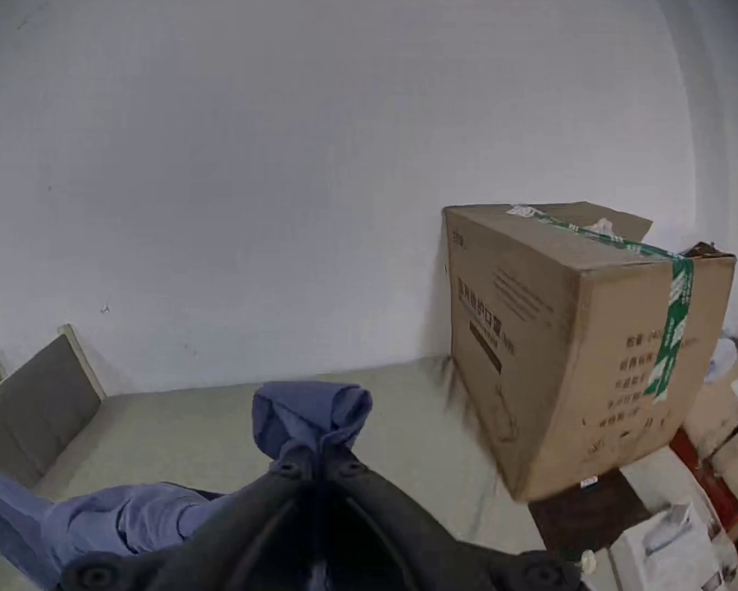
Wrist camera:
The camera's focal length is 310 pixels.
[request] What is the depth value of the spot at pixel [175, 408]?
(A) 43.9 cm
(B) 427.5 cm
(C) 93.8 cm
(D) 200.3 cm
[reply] C
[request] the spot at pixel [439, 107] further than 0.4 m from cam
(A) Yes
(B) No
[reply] A
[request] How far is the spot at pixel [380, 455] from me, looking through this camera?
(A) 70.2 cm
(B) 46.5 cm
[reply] A
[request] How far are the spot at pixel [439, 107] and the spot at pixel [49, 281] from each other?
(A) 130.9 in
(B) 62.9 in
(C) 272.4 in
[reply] B
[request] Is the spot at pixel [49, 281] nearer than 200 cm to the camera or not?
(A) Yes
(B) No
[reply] A
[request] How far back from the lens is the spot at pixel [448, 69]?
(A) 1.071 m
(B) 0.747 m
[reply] B
